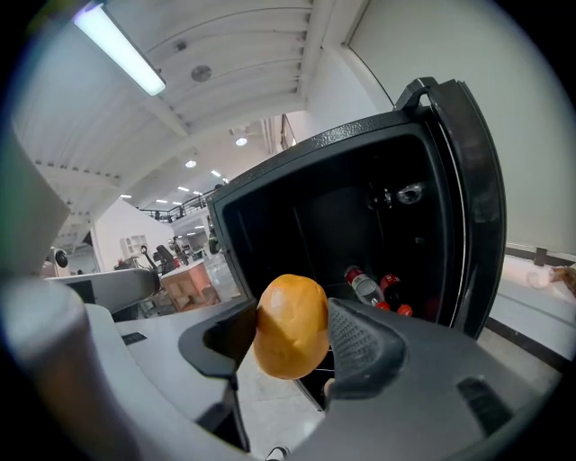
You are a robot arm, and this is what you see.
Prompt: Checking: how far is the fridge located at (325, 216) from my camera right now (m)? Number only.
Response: 0.477

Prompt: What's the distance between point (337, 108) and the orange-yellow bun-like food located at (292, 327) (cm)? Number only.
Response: 204.9

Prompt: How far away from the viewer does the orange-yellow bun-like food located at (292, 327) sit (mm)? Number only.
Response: 93

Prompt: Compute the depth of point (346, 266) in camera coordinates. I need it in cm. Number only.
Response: 49.6

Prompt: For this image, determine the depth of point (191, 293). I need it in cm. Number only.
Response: 171.7

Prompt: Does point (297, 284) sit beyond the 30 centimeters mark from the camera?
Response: no

